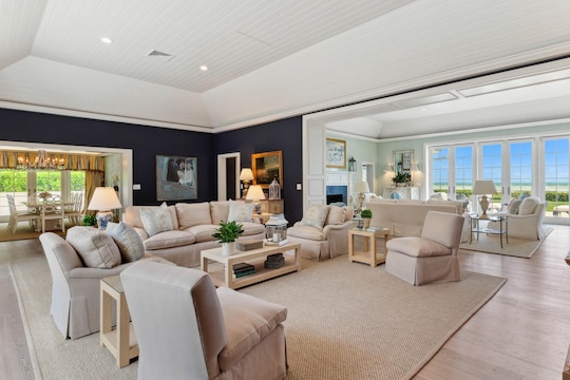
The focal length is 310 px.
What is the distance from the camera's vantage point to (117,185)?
8.58 m

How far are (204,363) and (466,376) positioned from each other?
1724mm

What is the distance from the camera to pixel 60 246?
262cm

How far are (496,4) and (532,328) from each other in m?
3.37

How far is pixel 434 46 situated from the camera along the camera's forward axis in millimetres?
4207

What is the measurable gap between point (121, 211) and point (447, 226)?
7.02m

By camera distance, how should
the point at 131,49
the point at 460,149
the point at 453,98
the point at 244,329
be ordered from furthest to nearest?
1. the point at 460,149
2. the point at 453,98
3. the point at 131,49
4. the point at 244,329

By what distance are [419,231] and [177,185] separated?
237 inches

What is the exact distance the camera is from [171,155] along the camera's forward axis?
8140 mm

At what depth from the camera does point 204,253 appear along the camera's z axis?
3945mm

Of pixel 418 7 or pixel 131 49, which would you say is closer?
pixel 418 7

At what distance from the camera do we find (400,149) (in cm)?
1127

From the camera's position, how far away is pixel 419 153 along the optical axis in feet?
35.6

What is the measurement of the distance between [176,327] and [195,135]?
7.72 meters

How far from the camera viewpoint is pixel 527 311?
9.80ft

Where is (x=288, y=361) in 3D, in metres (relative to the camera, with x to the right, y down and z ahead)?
(0.03, 1.22, 2.25)

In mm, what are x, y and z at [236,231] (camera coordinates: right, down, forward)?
(-583, 504, 3801)

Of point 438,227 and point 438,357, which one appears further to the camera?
point 438,227

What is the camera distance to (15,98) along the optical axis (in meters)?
5.83

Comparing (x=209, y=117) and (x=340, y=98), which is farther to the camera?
(x=209, y=117)

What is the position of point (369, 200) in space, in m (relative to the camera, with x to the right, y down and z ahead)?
(2.00, 0.23, 7.26)

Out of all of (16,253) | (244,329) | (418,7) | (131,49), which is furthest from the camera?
(16,253)

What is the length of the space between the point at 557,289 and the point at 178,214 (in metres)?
5.36
